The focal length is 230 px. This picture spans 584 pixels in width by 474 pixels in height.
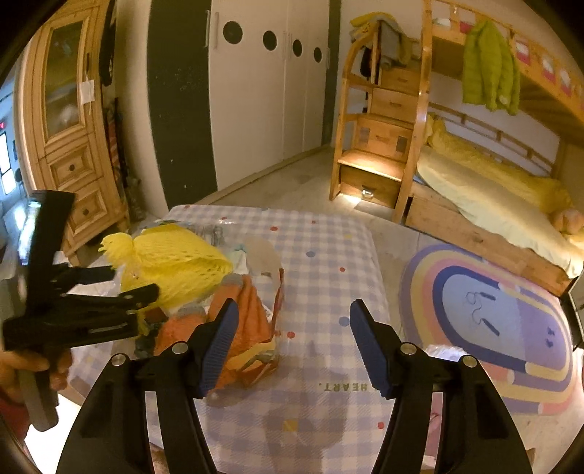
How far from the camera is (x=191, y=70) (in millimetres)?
791

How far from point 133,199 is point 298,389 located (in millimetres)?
1472

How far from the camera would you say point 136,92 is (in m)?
0.704

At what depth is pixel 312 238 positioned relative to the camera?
1.353ft

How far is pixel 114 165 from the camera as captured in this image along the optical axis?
3.177 feet

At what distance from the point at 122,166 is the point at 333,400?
157.0cm

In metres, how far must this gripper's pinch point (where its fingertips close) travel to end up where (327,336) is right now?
0.152

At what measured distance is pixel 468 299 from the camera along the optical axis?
0.803 m

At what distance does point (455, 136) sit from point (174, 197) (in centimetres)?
252.8

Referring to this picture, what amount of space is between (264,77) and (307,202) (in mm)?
978

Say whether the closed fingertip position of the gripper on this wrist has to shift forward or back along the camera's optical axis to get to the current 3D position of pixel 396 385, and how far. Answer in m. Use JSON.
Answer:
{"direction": "back", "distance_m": 0.073}

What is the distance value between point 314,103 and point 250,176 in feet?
3.579

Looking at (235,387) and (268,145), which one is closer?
(235,387)

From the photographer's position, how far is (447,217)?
105.5 cm

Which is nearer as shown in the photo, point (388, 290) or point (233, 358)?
point (233, 358)

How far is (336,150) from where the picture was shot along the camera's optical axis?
4.083ft

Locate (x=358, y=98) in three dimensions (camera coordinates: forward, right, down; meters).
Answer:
(2.113, 0.742, -1.735)

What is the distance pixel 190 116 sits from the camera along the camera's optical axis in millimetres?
955

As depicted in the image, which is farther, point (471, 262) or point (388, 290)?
point (471, 262)

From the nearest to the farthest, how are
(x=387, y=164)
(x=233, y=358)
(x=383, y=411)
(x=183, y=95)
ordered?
(x=233, y=358), (x=383, y=411), (x=183, y=95), (x=387, y=164)

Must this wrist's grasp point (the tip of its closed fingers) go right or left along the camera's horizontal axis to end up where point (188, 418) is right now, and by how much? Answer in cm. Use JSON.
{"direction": "left", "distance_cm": 3.0}

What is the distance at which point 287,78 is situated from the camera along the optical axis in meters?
1.432

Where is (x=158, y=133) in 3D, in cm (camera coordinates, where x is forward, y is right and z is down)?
(84.4, -66.7, -56.2)

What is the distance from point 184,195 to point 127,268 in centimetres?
108.3

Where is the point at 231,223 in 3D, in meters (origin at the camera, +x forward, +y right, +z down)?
(0.444, -0.130, -0.052)

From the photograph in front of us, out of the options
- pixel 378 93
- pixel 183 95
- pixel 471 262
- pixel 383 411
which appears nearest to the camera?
pixel 383 411

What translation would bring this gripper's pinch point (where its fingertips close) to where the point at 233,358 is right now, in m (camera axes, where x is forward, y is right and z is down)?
(0.021, -0.047, 0.046)
